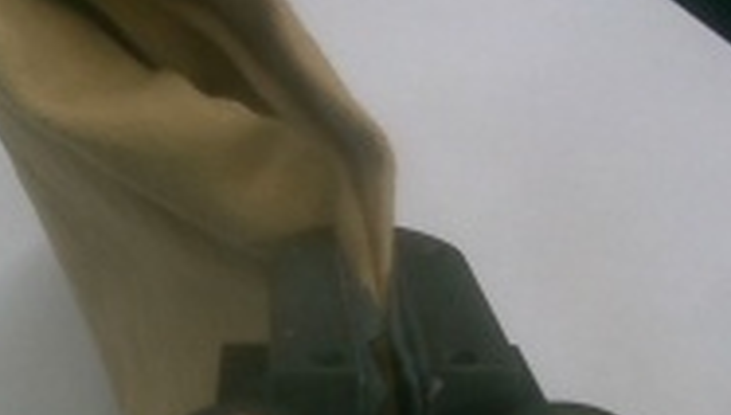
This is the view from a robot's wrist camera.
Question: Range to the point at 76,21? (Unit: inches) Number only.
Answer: 4.0

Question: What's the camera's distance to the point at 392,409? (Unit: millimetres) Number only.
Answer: 86

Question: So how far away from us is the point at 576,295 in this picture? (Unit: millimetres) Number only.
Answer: 344

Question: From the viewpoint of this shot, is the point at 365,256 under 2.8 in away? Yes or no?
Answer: No.

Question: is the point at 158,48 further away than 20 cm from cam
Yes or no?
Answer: No.

